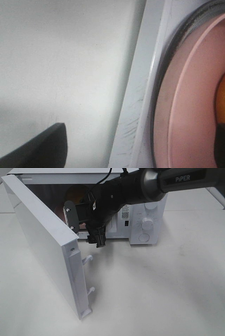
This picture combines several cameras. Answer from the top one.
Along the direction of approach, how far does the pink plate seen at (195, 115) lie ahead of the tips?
Approximately 0.090 m.
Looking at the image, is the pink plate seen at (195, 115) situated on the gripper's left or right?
Right.
